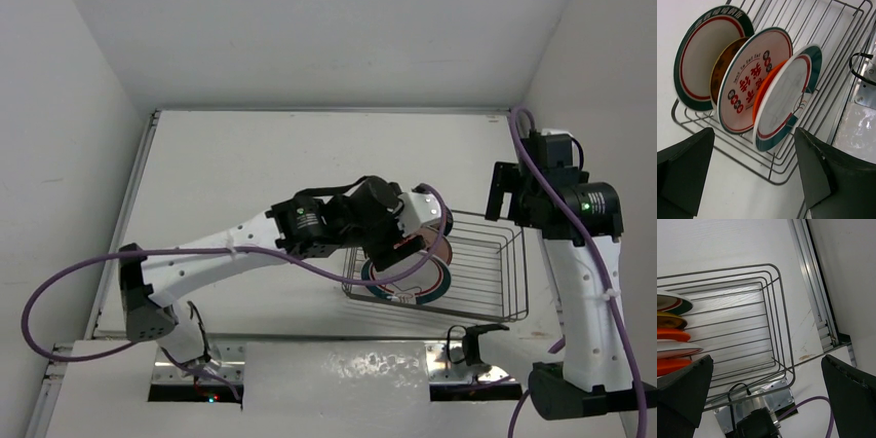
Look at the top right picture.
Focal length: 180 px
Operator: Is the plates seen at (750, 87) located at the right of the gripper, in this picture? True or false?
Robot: False.
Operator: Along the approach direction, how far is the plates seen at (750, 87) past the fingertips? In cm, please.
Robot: Around 14.6 centimeters to go.
